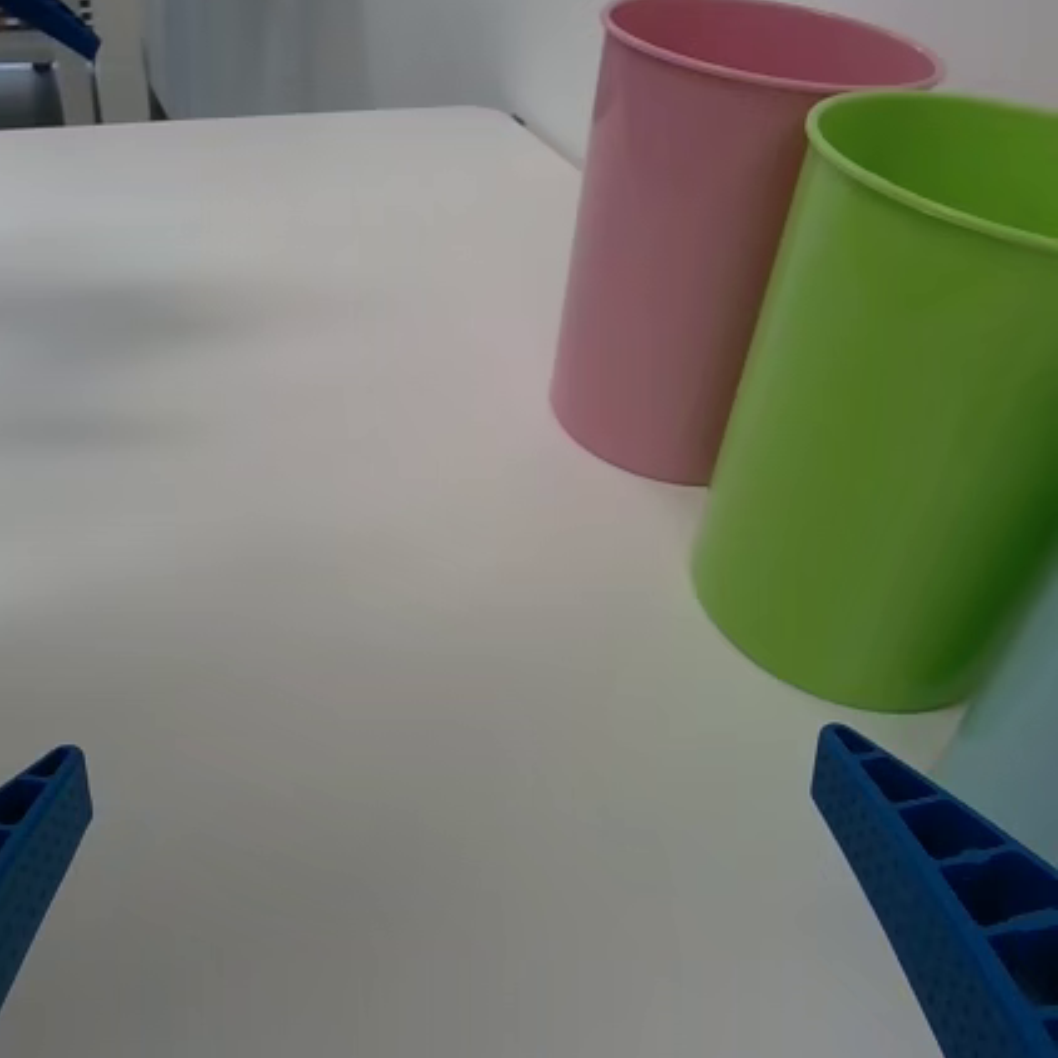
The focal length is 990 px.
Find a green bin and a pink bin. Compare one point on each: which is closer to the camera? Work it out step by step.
Green bin: at (896, 402), depth ≈ 34.7 cm
Pink bin: at (705, 244), depth ≈ 46.6 cm
Comparison: 34.7 < 46.6
Closer to the camera: green bin
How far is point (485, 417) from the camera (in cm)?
58.6
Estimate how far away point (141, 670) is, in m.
0.416
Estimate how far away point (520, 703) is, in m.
0.420
